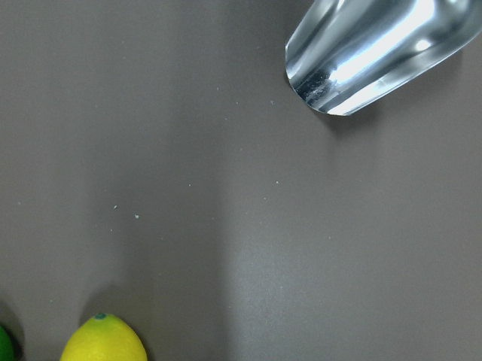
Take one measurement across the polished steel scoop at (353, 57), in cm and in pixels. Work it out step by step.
Real span ≈ 11.0 cm
Edges: (285, 57), (446, 57)
Span in the image = 446 − 285 = 161 px
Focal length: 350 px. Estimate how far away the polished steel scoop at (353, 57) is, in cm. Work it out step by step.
Depth = focal length × real span ÷ span in the image = 350 × 11.0 ÷ 161 = 23.9 cm
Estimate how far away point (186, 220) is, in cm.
29.0
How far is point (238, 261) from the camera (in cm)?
29.2
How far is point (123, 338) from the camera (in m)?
0.267
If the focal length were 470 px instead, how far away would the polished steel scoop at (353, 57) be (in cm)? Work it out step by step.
Depth = focal length × real span ÷ span in the image = 470 × 11.0 ÷ 161 = 32.1 cm
